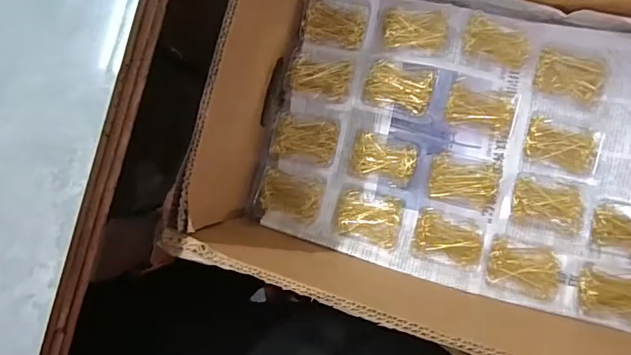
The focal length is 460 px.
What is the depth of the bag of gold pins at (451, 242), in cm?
50.7
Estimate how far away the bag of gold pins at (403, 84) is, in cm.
51.6
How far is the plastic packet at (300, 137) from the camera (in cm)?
53.8
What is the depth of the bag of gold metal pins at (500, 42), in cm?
51.7
